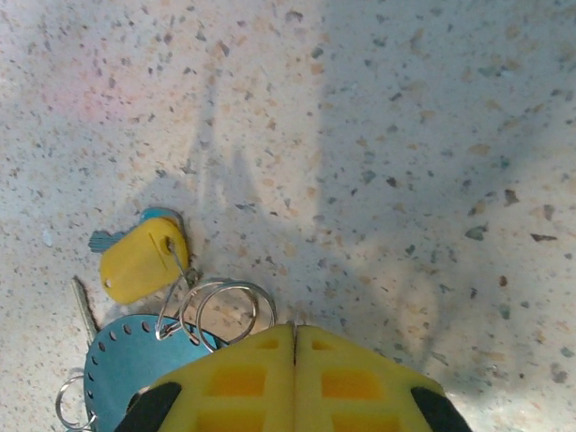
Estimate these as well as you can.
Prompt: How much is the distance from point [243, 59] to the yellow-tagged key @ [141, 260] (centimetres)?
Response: It's about 7.5 cm.

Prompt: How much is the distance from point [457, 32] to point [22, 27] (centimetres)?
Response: It's about 15.4 cm.

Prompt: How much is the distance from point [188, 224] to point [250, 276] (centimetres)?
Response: It's about 2.7 cm.

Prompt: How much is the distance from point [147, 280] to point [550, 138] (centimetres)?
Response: It's about 12.1 cm.

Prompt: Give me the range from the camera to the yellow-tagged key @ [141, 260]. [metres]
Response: Around 0.126 m.

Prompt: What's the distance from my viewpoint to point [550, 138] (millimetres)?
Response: 68 mm or so.

